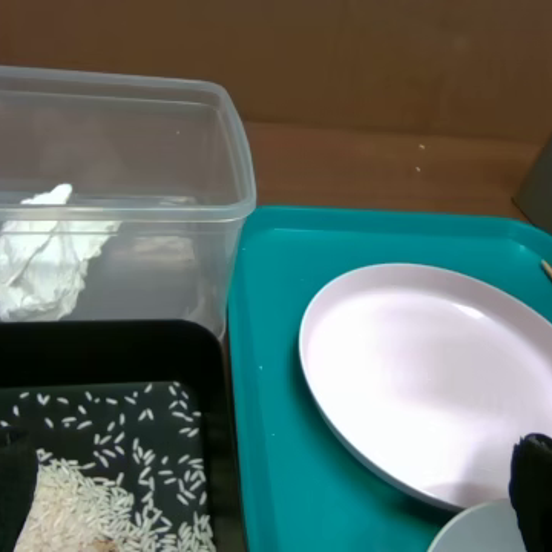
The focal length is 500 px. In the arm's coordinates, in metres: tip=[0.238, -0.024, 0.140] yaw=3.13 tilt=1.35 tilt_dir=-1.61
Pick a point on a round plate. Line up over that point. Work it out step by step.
Round plate: pixel (436, 361)
Where the gripper would land: below the image
Error right in the image ≈ 0.127 m
Error up in the image ≈ 0.168 m
Image right, in the arm's axes = (cos(yaw), sin(yaw)) = (cos(3.13), sin(3.13)) = (-1.000, 0.012)
Image up, in the arm's axes = (-sin(yaw), cos(yaw)) = (-0.012, -1.000)
Move = error right × image right + error up × image up = 0.127 × (-1.000, 0.012) + 0.168 × (-0.012, -1.000) = (-0.129, -0.166) m
Target = tip + move = (0.238, -0.024) + (-0.129, -0.166) = (0.109, -0.190) m
Distance to move = √((-0.129)² + (-0.166)²) = 0.210 m
Lined up before moving (within 0.02 m)? 0.210 ≥ 0.02, so no
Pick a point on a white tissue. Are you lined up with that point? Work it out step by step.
White tissue: pixel (26, 276)
Where the gripper would land: below the image
Error right in the image ≈ -0.118 m
Error up in the image ≈ 0.148 m
Image right, in the arm's axes = (cos(yaw), sin(yaw)) = (cos(3.13), sin(3.13)) = (-1.000, 0.012)
Image up, in the arm's axes = (-sin(yaw), cos(yaw)) = (-0.012, -1.000)
Move = error right × image right + error up × image up = -0.118 × (-1.000, 0.012) + 0.148 × (-0.012, -1.000) = (0.116, -0.149) m
Target = tip + move = (0.238, -0.024) + (0.116, -0.149) = (0.354, -0.173) m
Distance to move = √(0.116² + (-0.149)²) = 0.189 m
Lined up (within 0.02 m)? 0.189 ≥ 0.02, so no
